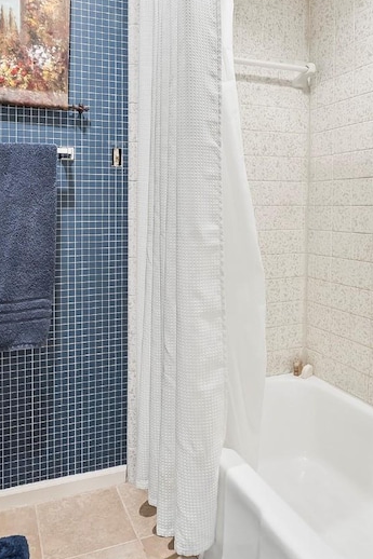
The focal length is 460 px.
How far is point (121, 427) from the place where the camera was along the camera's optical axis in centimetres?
204

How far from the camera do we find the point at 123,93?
185 centimetres

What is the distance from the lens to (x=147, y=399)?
173 centimetres

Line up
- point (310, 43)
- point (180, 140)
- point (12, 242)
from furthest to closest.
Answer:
point (310, 43) > point (12, 242) > point (180, 140)

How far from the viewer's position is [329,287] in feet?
6.72

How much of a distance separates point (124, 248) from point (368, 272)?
97 cm

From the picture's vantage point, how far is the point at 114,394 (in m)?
2.01

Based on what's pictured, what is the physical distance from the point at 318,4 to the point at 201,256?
1.41 m

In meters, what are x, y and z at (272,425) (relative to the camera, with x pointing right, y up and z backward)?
(0.36, -0.61, -2.03)

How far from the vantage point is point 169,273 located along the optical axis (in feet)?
4.85

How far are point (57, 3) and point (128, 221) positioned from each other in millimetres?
884

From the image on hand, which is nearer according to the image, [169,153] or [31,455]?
[169,153]

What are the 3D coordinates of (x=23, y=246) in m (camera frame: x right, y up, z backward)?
(-0.60, 0.12, -1.66)

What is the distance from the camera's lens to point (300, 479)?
6.41 ft

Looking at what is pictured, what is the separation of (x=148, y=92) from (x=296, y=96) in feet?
2.46

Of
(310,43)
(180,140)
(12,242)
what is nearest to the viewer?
(180,140)

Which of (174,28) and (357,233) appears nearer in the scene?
(174,28)

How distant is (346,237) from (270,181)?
403 mm

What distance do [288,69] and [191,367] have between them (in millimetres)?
1339

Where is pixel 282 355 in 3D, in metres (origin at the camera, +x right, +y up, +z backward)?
(0.43, -0.34, -2.19)

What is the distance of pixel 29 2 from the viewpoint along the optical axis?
1625 mm

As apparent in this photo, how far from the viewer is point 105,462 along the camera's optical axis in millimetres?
2027
